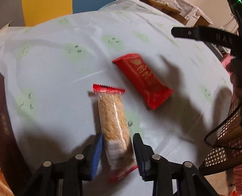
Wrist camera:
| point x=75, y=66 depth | 17.3 cm. |
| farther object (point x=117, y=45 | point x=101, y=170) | Point x=117, y=45. |
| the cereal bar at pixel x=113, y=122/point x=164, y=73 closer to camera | The cereal bar at pixel x=113, y=122. |
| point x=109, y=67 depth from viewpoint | 18.9 cm. |
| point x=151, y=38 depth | 28.2 cm. |
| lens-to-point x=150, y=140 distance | 14.3 cm. |
